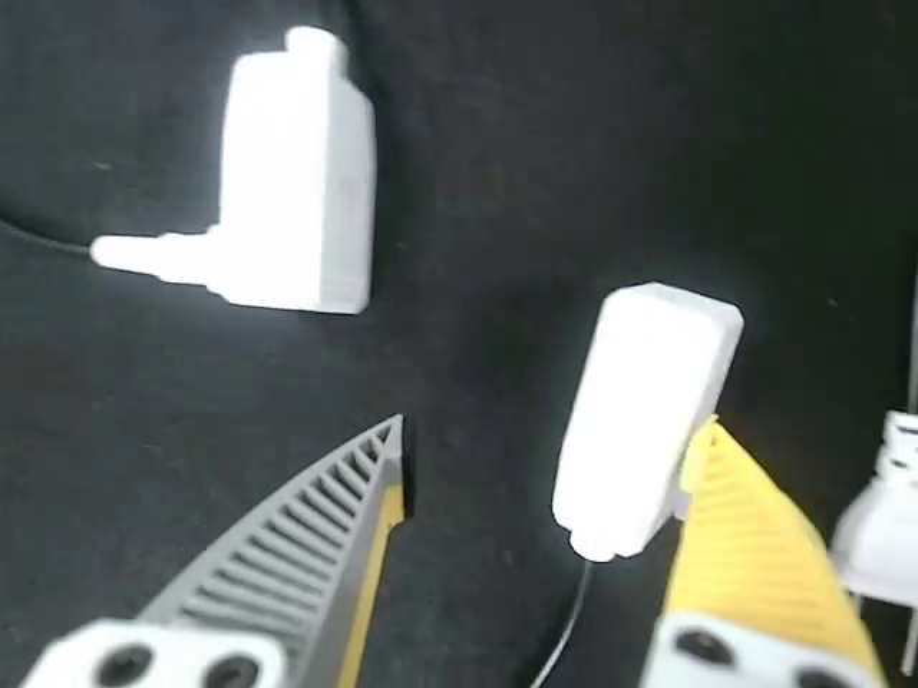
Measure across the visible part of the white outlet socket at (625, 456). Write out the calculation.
Actual size ≈ 5.9 cm
Endpoints: (590, 561), (681, 290)
Size in pixels = √((681 − 590)² + (561 − 290)²) = 286 px
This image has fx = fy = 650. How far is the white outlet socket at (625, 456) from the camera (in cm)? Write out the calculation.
Distance = focal length × actual size ÷ size in pixels = 650 × 5.9 ÷ 286 = 13.4 cm
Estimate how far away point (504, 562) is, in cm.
15.2
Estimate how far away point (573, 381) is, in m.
0.149
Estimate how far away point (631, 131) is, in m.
0.144
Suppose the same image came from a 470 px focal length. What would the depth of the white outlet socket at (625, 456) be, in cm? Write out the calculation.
Distance = focal length × actual size ÷ size in pixels = 470 × 5.9 ÷ 286 = 9.7 cm
